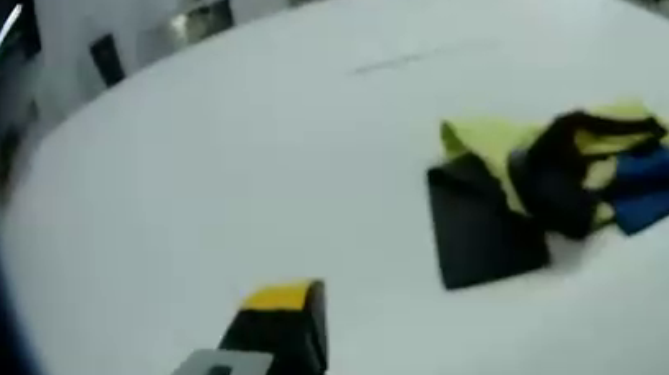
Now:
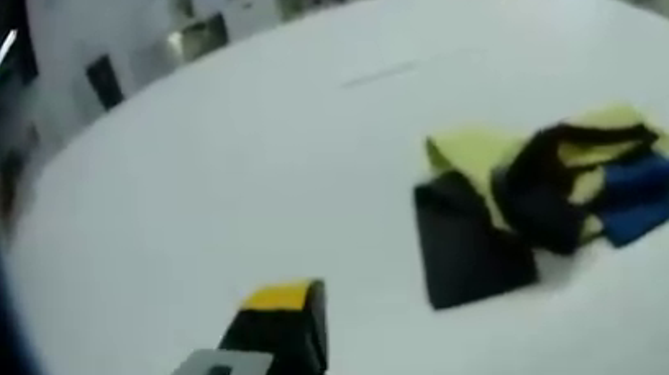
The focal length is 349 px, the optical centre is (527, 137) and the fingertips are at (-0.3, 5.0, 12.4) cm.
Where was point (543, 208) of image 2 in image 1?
[558, 193]
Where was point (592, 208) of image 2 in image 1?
[604, 196]
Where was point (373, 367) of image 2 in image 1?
[379, 349]
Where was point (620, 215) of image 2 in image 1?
[631, 203]
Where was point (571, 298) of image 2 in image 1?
[581, 284]
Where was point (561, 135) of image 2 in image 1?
[578, 122]
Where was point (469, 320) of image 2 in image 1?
[480, 302]
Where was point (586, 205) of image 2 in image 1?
[599, 191]
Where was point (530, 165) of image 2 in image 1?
[547, 150]
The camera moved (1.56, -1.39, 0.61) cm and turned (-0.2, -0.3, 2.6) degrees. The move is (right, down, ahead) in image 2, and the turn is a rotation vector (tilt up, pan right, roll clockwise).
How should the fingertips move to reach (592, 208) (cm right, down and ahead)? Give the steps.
Same point in image 1: (604, 196)
Lens distortion: small
Corrected for the turn = (604, 196) rotated by (0.2, 0.3, -2.6) degrees = (608, 191)
Parallax in y = 191 - 208 = -17 px
Pixels from centre = 191 - 137 = 54 px
Depth = (focal length · move down - pixels from centre · move ahead) / parallax = (349 · (-1.39) - 54 · 0.61) / (-17) = (-485.11 - 32.94) / (-17) = -518.05 / (-17) = 30.5 cm
Right of the camera ≈ 5.8 cm
Down from the camera ≈ 6.4 cm
Offset = (right, down, depth) - fingertips = (5.8, 6.4, 30.5) - (-0.3, 5.0, 12.4) = (6.1, 1.4, 18.1) cm
Between the fingers? no
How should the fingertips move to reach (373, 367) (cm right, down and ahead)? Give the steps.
Same point in image 1: (379, 349)
Lens distortion: too large to triangulate
Depth by eye ≈ 19.6 cm
Right of the camera ≈ -11.4 cm
Down from the camera ≈ 16.9 cm
Offset = (right, down, depth) - fingertips = (-11.4, 16.9, 19.6) - (-0.3, 5.0, 12.4) = (-11.1, 11.9, 7.2) cm
Between the fingers? no
